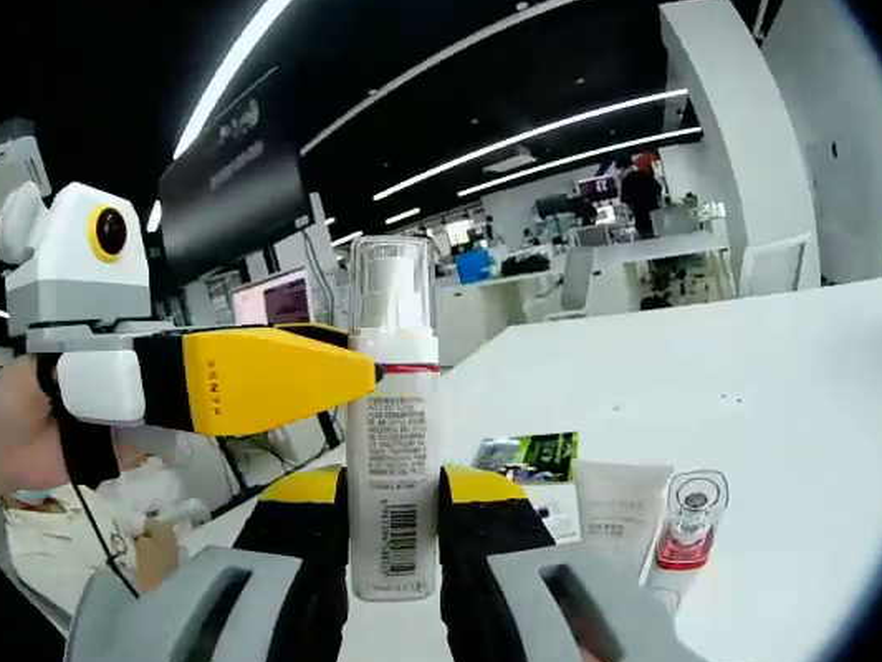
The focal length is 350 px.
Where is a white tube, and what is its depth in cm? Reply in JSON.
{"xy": [391, 436], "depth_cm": 9.6}
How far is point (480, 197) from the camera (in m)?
5.507
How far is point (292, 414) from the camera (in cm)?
8.5
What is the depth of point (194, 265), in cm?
79.6
